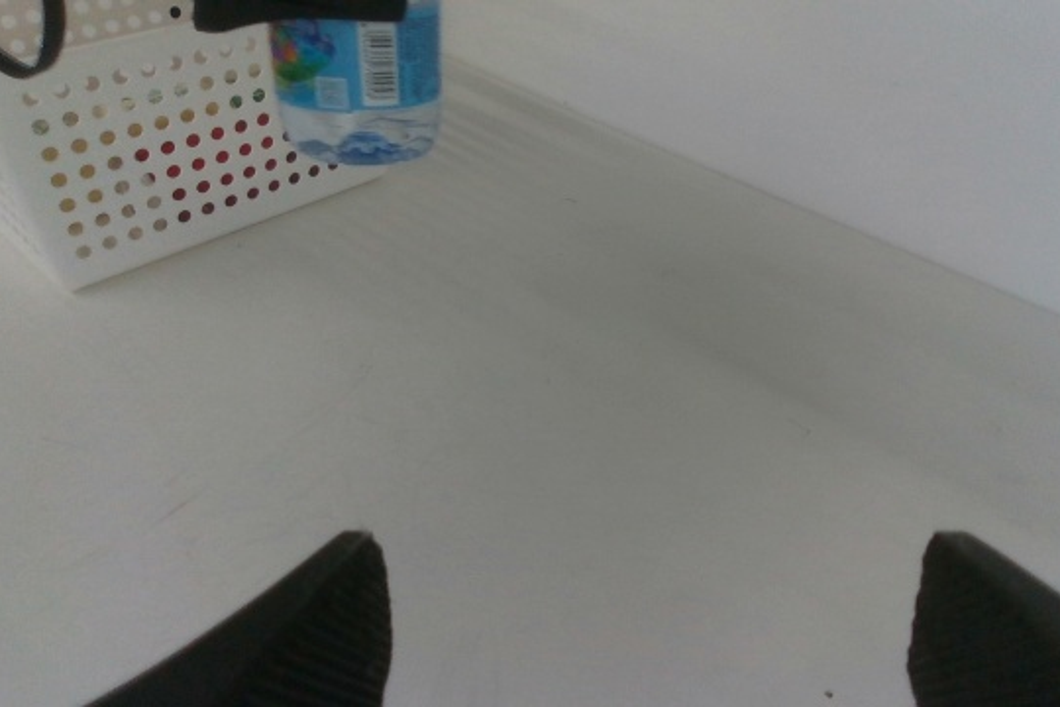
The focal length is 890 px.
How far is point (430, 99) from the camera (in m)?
0.354
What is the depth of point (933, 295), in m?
0.583
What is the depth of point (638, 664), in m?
0.366
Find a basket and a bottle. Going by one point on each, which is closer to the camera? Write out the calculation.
Basket: pixel (142, 160), depth ≈ 51.5 cm
Bottle: pixel (356, 67), depth ≈ 32.9 cm
Compare the depths: 32.9 < 51.5
Closer: bottle
